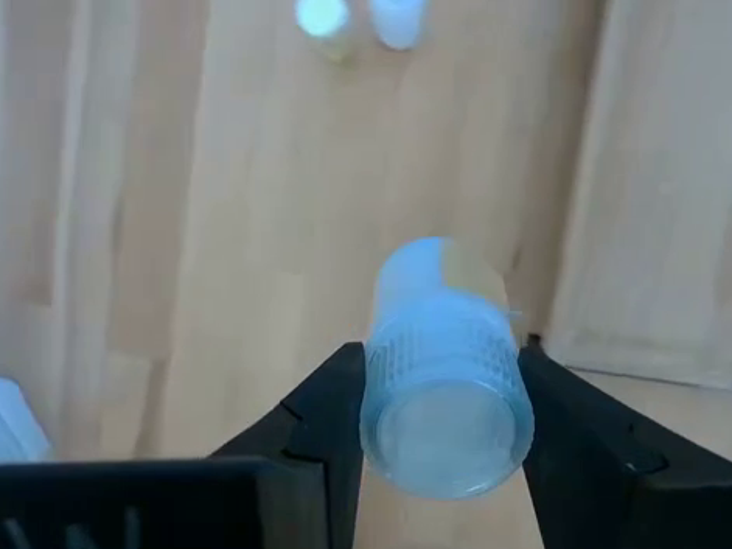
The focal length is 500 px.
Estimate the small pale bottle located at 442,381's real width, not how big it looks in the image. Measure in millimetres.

28 mm.

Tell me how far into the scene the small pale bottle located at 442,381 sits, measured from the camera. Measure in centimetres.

8.4 cm.

